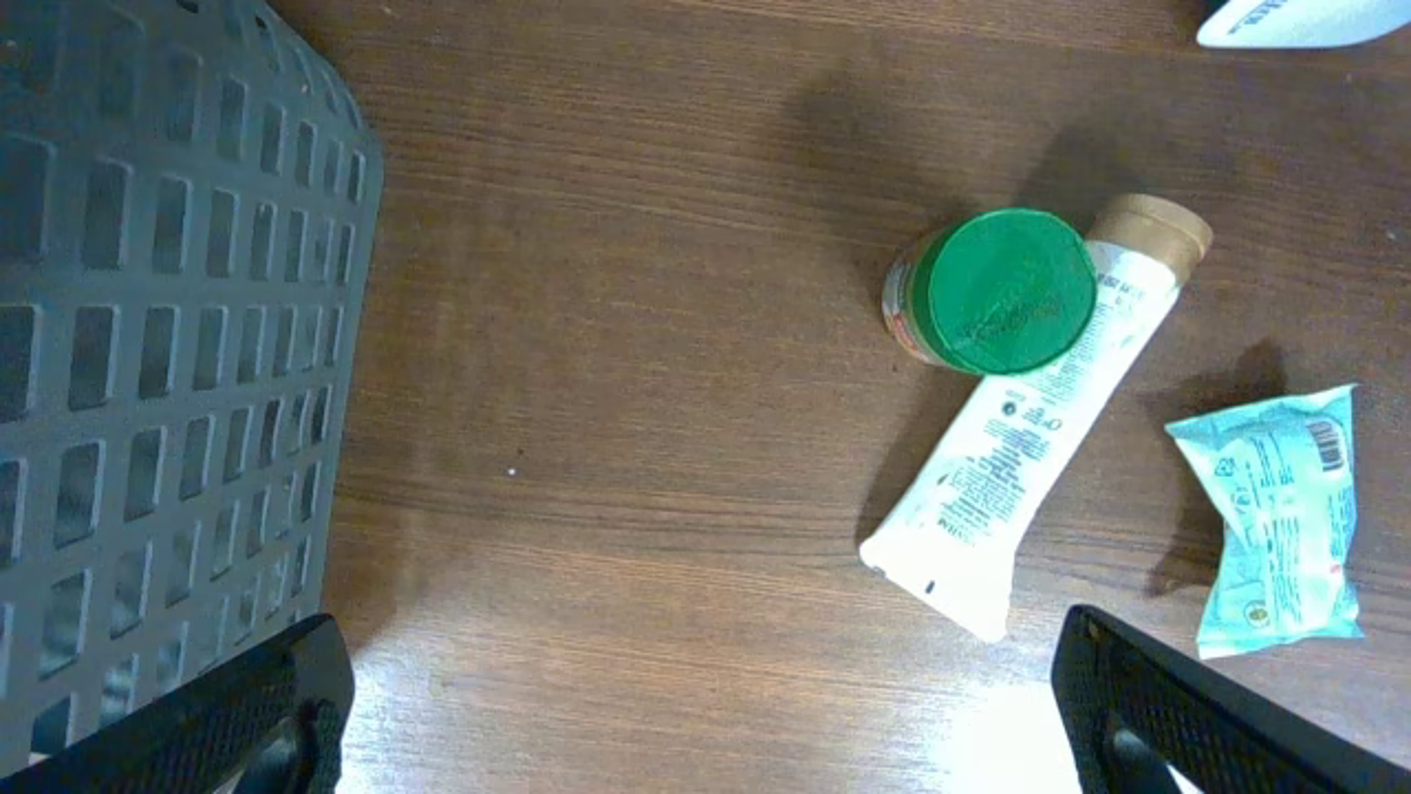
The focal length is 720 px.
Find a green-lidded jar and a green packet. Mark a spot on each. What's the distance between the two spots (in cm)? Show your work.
Green-lidded jar: pixel (993, 285), depth ≈ 27.6 cm
Green packet: pixel (1266, 451), depth ≈ 32.6 cm
Difference across the image ≈ 16.1 cm
Depth difference = 32.6 − 27.6 = 5.0 cm
Distance = √(difference across the image² + depth difference²) = √(16.1² + 5.0²) = 16.9 cm
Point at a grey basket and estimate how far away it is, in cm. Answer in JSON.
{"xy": [192, 155], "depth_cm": 20.2}
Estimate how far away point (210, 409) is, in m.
0.236
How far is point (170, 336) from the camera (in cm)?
20.8
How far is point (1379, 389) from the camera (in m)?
0.360
